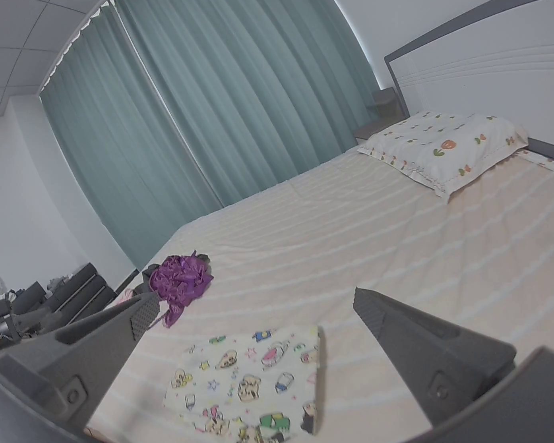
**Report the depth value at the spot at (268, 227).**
0.904 m

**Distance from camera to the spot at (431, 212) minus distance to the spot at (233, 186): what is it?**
-1.282 m

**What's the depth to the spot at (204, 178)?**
1.733 m

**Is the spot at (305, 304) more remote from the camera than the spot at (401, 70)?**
No

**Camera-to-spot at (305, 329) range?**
0.388 m

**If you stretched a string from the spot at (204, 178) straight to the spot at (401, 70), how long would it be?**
1.698 m

